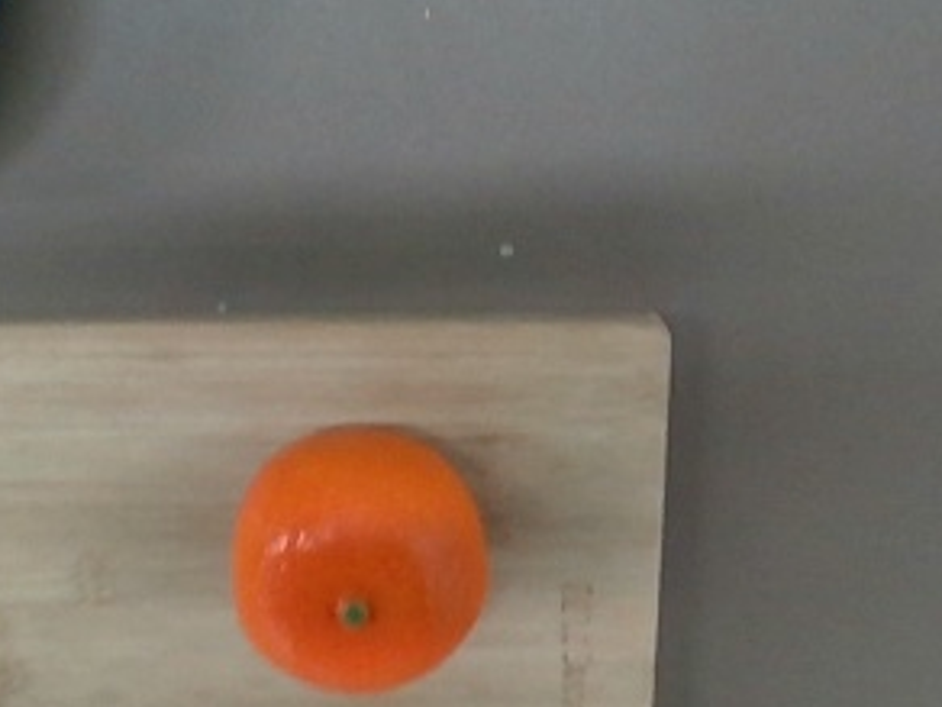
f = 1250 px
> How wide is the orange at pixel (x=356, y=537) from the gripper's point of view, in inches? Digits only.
2.8
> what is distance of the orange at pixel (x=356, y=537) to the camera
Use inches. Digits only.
13.3
